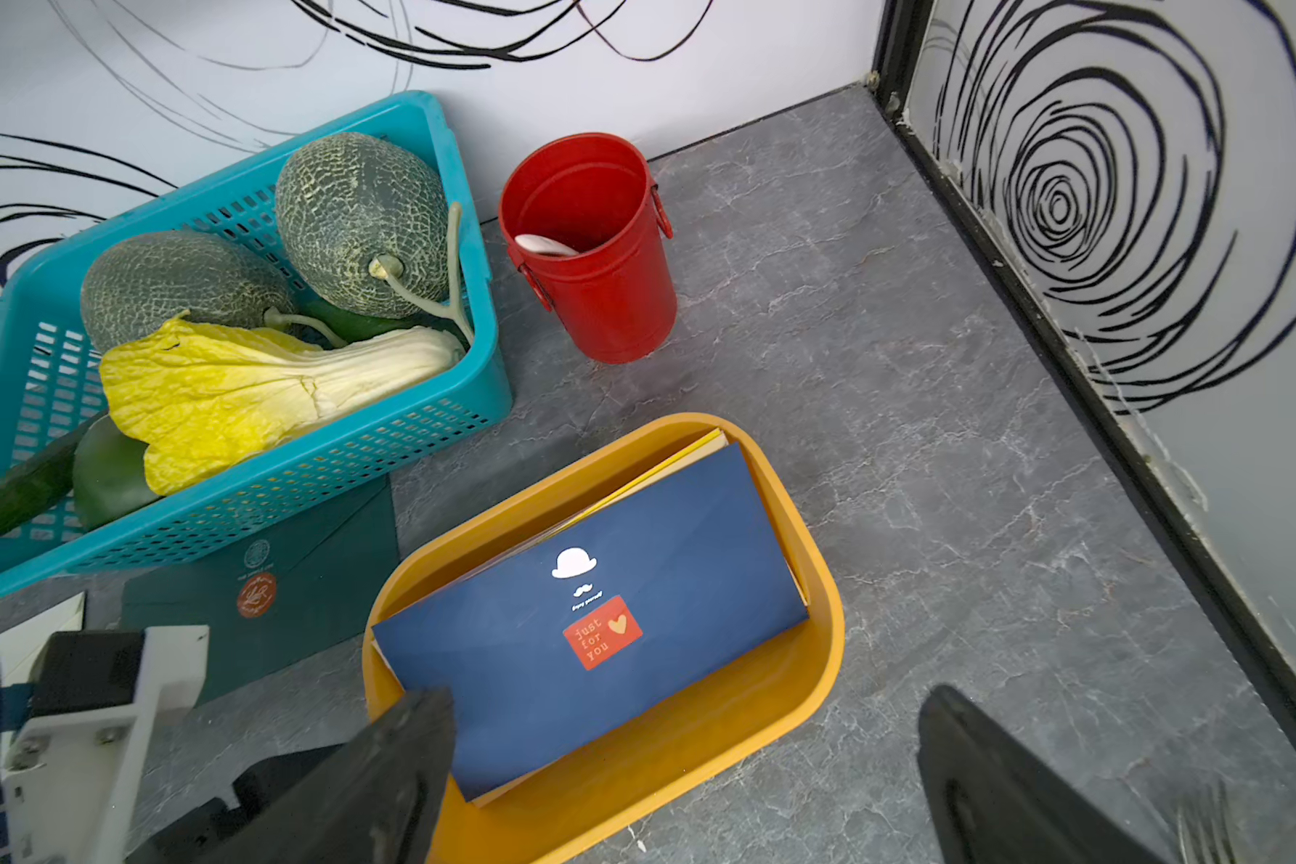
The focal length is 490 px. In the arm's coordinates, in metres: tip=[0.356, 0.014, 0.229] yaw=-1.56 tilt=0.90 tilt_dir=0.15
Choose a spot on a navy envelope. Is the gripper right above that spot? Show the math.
Navy envelope: pixel (685, 552)
Where the gripper would land: (744, 685)
Gap right in the image ≈ -0.029 m
Gap up in the image ≈ 0.063 m
Image right, in the arm's axes = (cos(yaw), sin(yaw)) = (cos(-1.56), sin(-1.56)) = (0.011, -1.000)
Image up, in the arm's axes = (-sin(yaw), cos(yaw)) = (1.000, 0.011)
Move = gap right * image right + gap up * image up = -0.029 * (0.011, -1.000) + 0.063 * (1.000, 0.011) = (0.063, 0.030) m
Target = tip + move = (0.356, 0.014) + (0.063, 0.030) = (0.419, 0.044) m
Length of the move = sqrt(0.063^2 + 0.030^2) = 0.070 m
Lined up (within 0.02 m)? 0.070 >= 0.02, so no
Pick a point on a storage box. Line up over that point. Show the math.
Storage box: pixel (607, 785)
Where the gripper would land: (744, 685)
Gap right in the image ≈ -0.074 m
Gap up in the image ≈ -0.045 m
Image right, in the arm's axes = (cos(yaw), sin(yaw)) = (cos(-1.56), sin(-1.56)) = (0.011, -1.000)
Image up, in the arm's axes = (-sin(yaw), cos(yaw)) = (1.000, 0.011)
Move = gap right * image right + gap up * image up = -0.074 * (0.011, -1.000) + (-0.045) * (1.000, 0.011) = (-0.046, 0.074) m
Target = tip + move = (0.356, 0.014) + (-0.046, 0.074) = (0.310, 0.088) m
Length of the move = sqrt((-0.046)^2 + 0.074^2) = 0.087 m
Already lined up (within 0.02 m)? 0.087 >= 0.02, so no
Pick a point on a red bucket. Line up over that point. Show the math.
Red bucket: pixel (583, 192)
Where the gripper would land: (744, 685)
Gap right in the image ≈ -0.097 m
Gap up in the image ≈ 0.293 m
Image right, in the arm's axes = (cos(yaw), sin(yaw)) = (cos(-1.56), sin(-1.56)) = (0.011, -1.000)
Image up, in the arm's axes = (-sin(yaw), cos(yaw)) = (1.000, 0.011)
Move = gap right * image right + gap up * image up = -0.097 * (0.011, -1.000) + 0.293 * (1.000, 0.011) = (0.292, 0.100) m
Target = tip + move = (0.356, 0.014) + (0.292, 0.100) = (0.648, 0.114) m
Length of the move = sqrt(0.292^2 + 0.100^2) = 0.309 m
Already lined up (within 0.02 m)? 0.309 >= 0.02, so no
